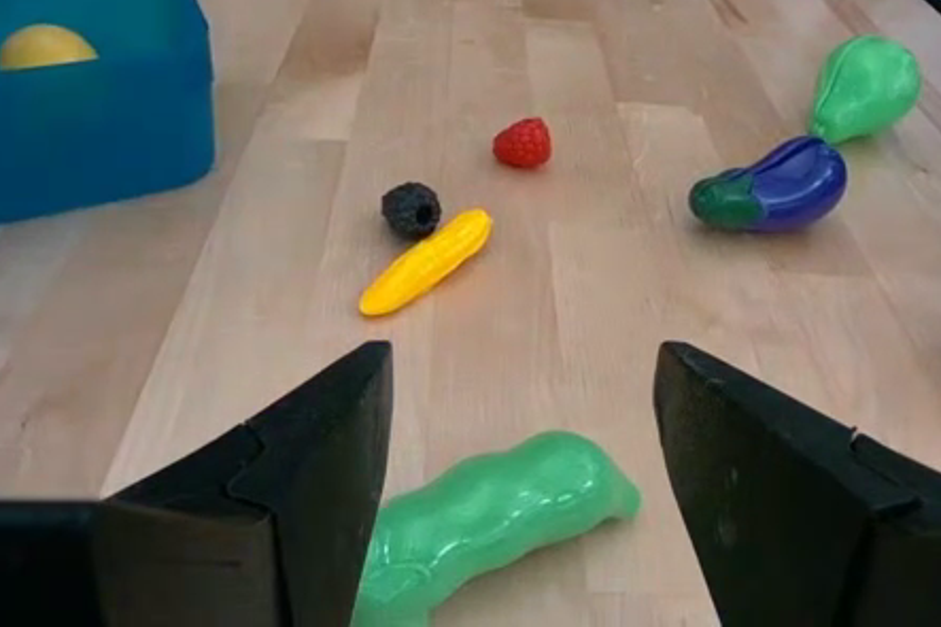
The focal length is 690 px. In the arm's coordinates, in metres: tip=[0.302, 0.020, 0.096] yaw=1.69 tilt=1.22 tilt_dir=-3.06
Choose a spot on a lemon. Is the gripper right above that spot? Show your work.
Lemon: at (43, 43)
Where the gripper would land: below the picture
Offset right in the picture ≈ -0.190 m
Offset up in the picture ≈ 0.215 m
Picture right, in the arm's axes = (cos(yaw), sin(yaw)) = (cos(1.69), sin(1.69)) = (-0.119, 0.993)
Picture up, in the arm's axes = (-sin(yaw), cos(yaw)) = (-0.993, -0.119)
Move = offset right * picture right + offset up * picture up = -0.190 * (-0.119, 0.993) + 0.215 * (-0.993, -0.119) = (-0.191, -0.214) m
Target = tip + move = (0.302, 0.020) + (-0.191, -0.214) = (0.111, -0.194) m
Length of the move = sqrt((-0.191)^2 + (-0.214)^2) = 0.287 m
Lined up (within 0.02 m)? 0.287 >= 0.02, so no
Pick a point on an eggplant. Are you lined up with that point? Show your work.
Eggplant: at (776, 194)
Where the gripper would land: below the picture
Offset right in the picture ≈ 0.127 m
Offset up in the picture ≈ 0.163 m
Picture right, in the arm's axes = (cos(yaw), sin(yaw)) = (cos(1.69), sin(1.69)) = (-0.119, 0.993)
Picture up, in the arm's axes = (-sin(yaw), cos(yaw)) = (-0.993, -0.119)
Move = offset right * picture right + offset up * picture up = 0.127 * (-0.119, 0.993) + 0.163 * (-0.993, -0.119) = (-0.177, 0.107) m
Target = tip + move = (0.302, 0.020) + (-0.177, 0.107) = (0.125, 0.127) m
Length of the move = sqrt((-0.177)^2 + 0.107^2) = 0.207 m
Lined up (within 0.02 m)? 0.207 >= 0.02, so no
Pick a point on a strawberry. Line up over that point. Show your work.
Strawberry: at (525, 139)
Where the gripper would land: below the picture
Offset right in the picture ≈ 0.024 m
Offset up in the picture ≈ 0.205 m
Picture right, in the arm's axes = (cos(yaw), sin(yaw)) = (cos(1.69), sin(1.69)) = (-0.119, 0.993)
Picture up, in the arm's axes = (-sin(yaw), cos(yaw)) = (-0.993, -0.119)
Move = offset right * picture right + offset up * picture up = 0.024 * (-0.119, 0.993) + 0.205 * (-0.993, -0.119) = (-0.206, -0.001) m
Target = tip + move = (0.302, 0.020) + (-0.206, -0.001) = (0.096, 0.019) m
Length of the move = sqrt((-0.206)^2 + (-0.001)^2) = 0.206 m
Lined up to begin with (within 0.02 m)? 0.206 >= 0.02, so no
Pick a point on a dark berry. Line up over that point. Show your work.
Dark berry: at (411, 211)
Where the gripper would land: below the picture
Offset right in the picture ≈ -0.025 m
Offset up in the picture ≈ 0.147 m
Picture right, in the arm's axes = (cos(yaw), sin(yaw)) = (cos(1.69), sin(1.69)) = (-0.119, 0.993)
Picture up, in the arm's axes = (-sin(yaw), cos(yaw)) = (-0.993, -0.119)
Move = offset right * picture right + offset up * picture up = -0.025 * (-0.119, 0.993) + 0.147 * (-0.993, -0.119) = (-0.143, -0.042) m
Target = tip + move = (0.302, 0.020) + (-0.143, -0.042) = (0.159, -0.022) m
Length of the move = sqrt((-0.143)^2 + (-0.042)^2) = 0.149 m
Lined up to begin with (within 0.02 m)? 0.149 >= 0.02, so no
